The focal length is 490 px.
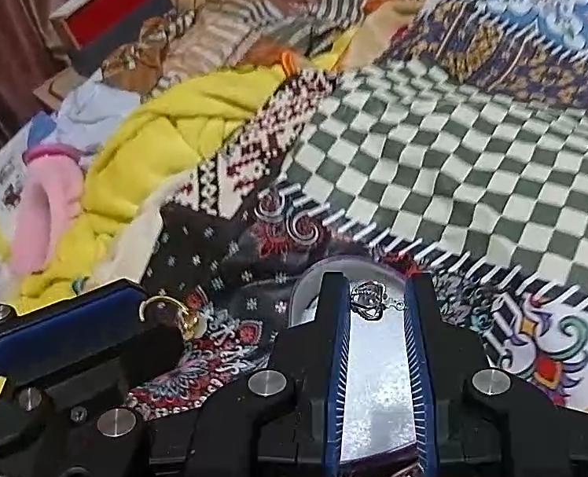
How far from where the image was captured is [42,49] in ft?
4.690

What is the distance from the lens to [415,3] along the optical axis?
1.841ft

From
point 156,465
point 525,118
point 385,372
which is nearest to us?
point 156,465

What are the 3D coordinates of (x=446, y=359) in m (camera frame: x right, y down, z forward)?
(0.028, 0.023, 0.087)

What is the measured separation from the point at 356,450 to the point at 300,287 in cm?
8.0

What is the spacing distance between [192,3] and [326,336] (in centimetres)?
93.1

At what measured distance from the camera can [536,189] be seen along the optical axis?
0.763 feet

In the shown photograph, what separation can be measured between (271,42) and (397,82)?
463mm

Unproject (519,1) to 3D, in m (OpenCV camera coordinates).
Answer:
(0.221, -0.234, 0.405)

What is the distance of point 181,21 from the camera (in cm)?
83.3

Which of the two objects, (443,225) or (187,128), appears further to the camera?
(187,128)

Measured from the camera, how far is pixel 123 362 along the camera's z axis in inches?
5.09

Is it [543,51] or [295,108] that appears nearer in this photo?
[295,108]

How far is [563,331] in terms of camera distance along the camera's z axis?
0.189m

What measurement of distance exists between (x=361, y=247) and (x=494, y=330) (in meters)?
0.090

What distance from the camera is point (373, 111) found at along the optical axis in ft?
1.011

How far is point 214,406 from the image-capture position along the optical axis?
7.9 centimetres
